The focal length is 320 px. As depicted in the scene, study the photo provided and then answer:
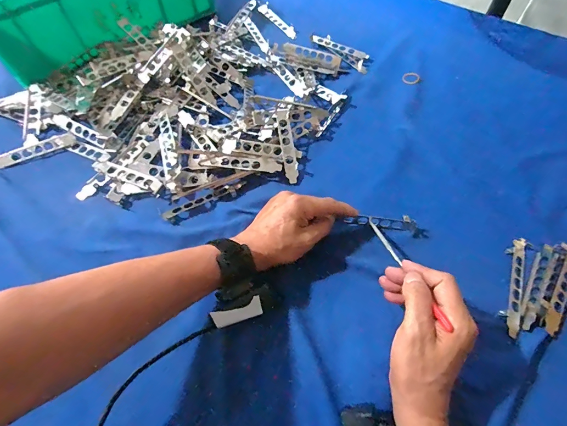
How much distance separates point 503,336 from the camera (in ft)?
1.138

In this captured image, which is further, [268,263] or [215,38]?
[215,38]

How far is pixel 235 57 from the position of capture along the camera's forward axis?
23.37 inches

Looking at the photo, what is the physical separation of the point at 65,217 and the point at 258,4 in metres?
0.583

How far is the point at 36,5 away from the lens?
1.638ft

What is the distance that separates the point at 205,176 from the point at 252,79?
9.20 inches

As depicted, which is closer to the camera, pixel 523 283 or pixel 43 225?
pixel 523 283

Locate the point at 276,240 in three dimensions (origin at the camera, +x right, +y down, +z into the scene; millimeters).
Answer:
(-6, 30, 356)

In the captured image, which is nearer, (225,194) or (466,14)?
(225,194)

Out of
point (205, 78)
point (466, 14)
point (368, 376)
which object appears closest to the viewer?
point (368, 376)

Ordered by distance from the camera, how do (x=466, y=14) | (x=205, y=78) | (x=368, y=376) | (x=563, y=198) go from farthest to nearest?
1. (x=466, y=14)
2. (x=205, y=78)
3. (x=563, y=198)
4. (x=368, y=376)

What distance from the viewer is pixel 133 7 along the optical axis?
1.935 feet

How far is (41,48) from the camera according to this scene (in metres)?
0.557

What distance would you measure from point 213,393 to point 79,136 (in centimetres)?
43.1

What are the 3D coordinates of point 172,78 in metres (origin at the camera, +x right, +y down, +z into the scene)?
(-0.194, -0.236, 0.560)

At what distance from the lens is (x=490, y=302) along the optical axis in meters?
0.367

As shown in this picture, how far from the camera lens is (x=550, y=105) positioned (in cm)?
53.6

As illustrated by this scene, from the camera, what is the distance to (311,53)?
0.590m

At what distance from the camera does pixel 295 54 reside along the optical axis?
23.36 inches

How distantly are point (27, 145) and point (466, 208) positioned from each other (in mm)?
665

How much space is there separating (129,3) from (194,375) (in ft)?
2.052

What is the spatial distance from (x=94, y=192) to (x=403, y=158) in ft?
1.503

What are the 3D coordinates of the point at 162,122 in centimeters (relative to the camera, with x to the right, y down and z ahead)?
(-19.1, -14.4, 51.3)
